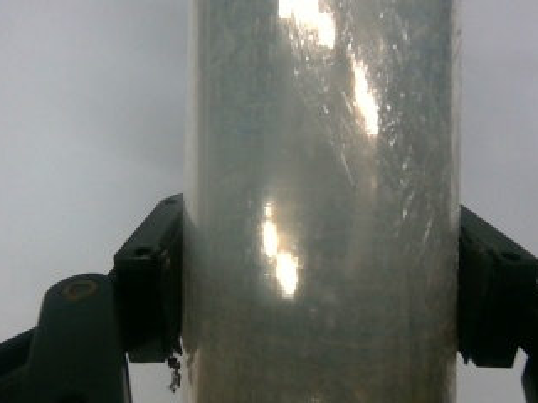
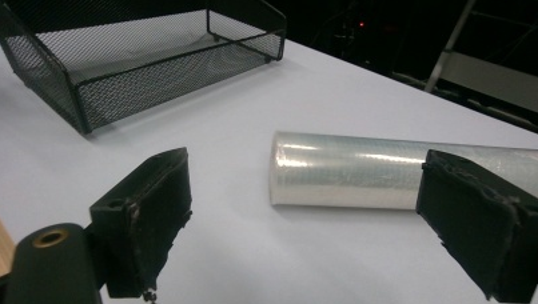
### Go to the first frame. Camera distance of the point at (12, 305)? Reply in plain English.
Measured from the camera, the point at (12, 305) is 18.1 centimeters away.

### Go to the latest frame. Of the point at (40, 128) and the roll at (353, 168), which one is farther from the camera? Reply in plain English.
Between the roll at (353, 168) and the point at (40, 128), the one lying at greater depth is the point at (40, 128).

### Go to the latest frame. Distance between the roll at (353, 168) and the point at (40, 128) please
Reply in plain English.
The straight-line distance between the roll at (353, 168) and the point at (40, 128) is 29.7 centimeters.

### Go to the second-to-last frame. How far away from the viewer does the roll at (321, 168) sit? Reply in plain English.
Seen from the camera, the roll at (321, 168) lies at a depth of 6.4 centimeters.

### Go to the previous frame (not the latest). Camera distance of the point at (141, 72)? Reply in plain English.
The camera is separated from the point at (141, 72) by 18.7 centimeters.

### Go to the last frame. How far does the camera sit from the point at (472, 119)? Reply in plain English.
The camera's distance to the point at (472, 119) comes out to 40.6 centimeters.

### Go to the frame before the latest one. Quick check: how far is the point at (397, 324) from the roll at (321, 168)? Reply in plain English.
Measured in 3D, the distance from the point at (397, 324) to the roll at (321, 168) is 3.2 centimeters.

